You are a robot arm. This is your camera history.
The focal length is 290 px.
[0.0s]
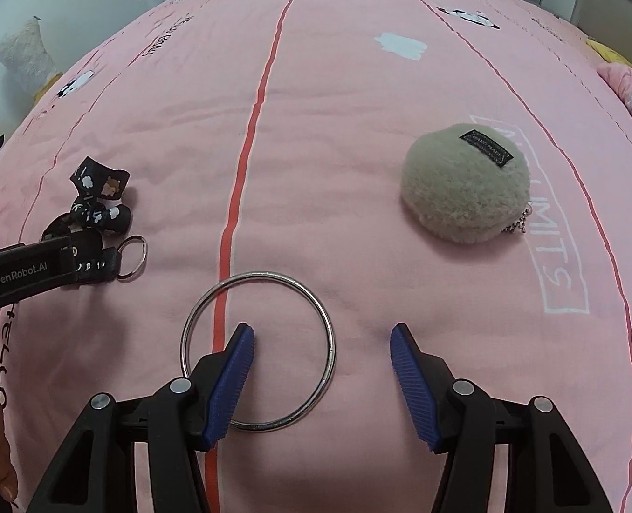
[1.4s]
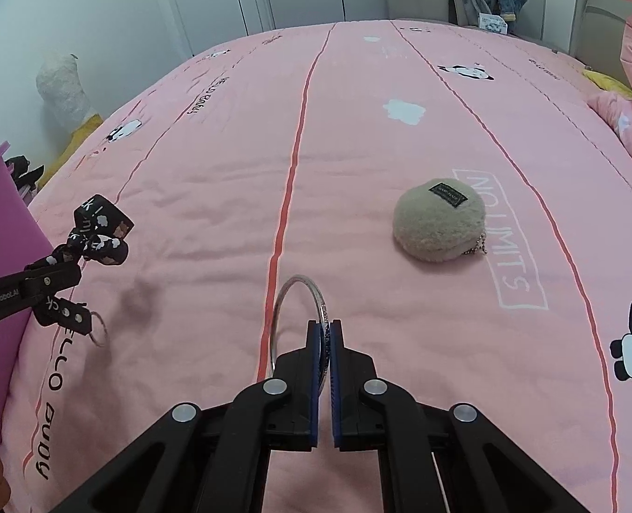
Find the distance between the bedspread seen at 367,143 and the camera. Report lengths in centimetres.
30.4 cm
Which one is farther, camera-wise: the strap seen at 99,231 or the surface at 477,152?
the surface at 477,152
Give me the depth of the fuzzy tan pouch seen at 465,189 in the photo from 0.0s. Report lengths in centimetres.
10.8 cm
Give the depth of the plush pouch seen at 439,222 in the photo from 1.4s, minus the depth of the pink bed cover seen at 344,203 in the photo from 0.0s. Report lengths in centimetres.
2.7 cm
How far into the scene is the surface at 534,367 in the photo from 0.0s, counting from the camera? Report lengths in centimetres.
9.9 cm
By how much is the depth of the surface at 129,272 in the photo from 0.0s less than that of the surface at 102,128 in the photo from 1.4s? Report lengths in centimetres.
43.6 cm
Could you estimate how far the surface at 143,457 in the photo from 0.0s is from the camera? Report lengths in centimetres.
9.4 cm
